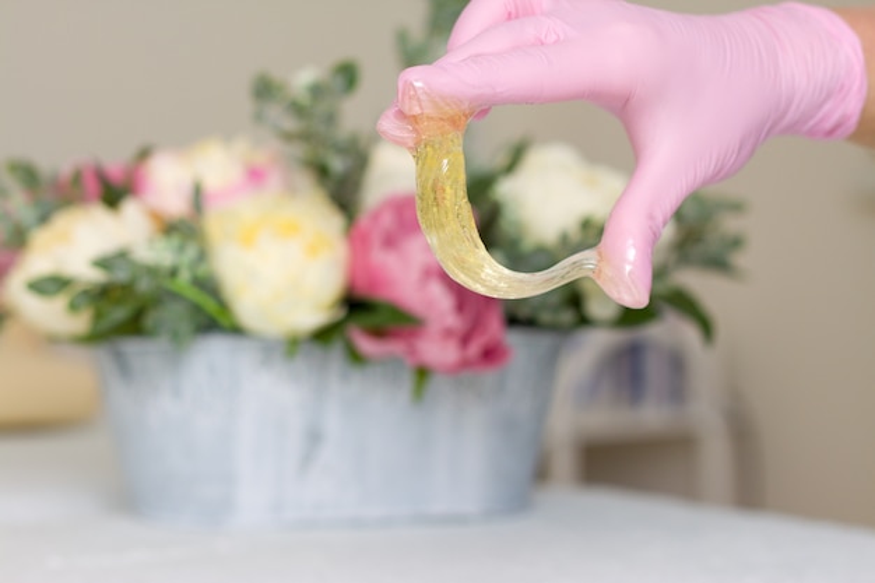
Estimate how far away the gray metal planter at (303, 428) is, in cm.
75.8
